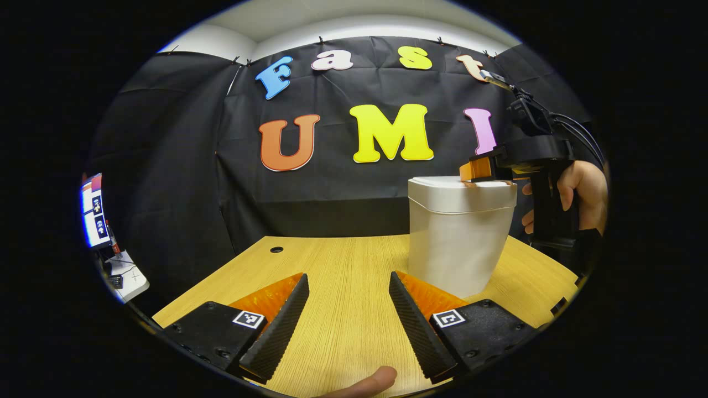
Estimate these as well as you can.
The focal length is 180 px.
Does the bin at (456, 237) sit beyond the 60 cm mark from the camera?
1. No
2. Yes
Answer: 1.
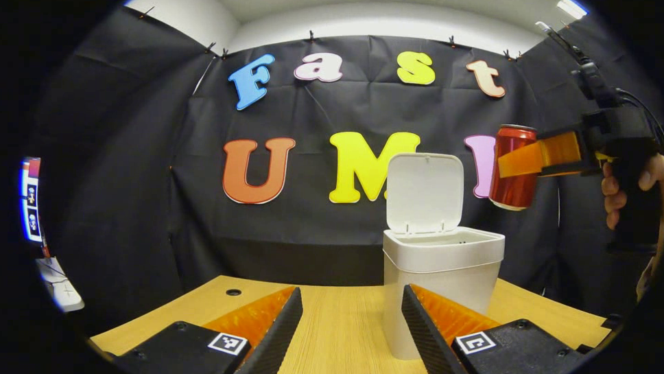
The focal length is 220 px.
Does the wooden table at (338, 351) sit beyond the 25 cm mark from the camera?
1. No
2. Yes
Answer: 2.
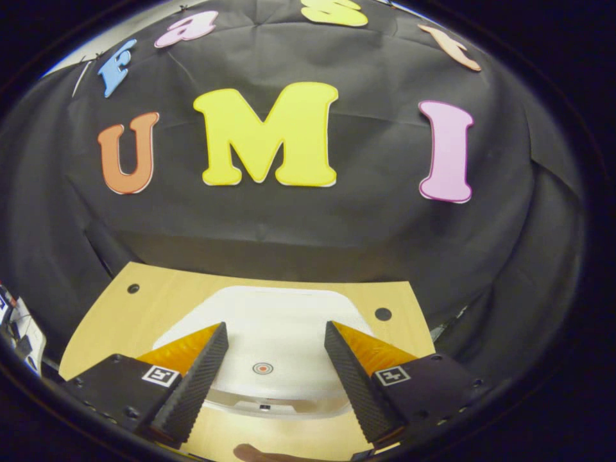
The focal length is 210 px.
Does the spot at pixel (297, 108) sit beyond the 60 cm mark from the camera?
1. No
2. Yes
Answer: 1.
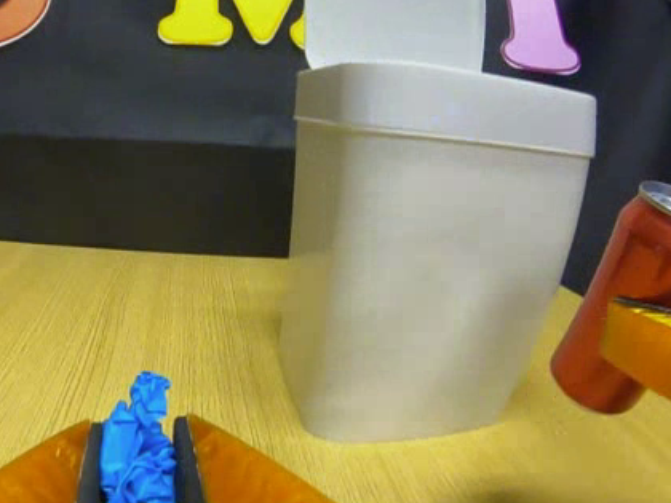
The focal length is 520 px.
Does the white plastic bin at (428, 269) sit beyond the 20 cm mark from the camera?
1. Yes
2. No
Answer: 1.
